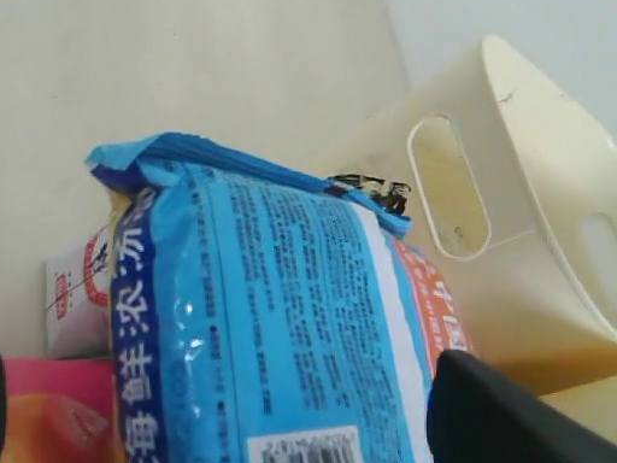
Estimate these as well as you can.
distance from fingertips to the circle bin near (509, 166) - 21.6 cm.
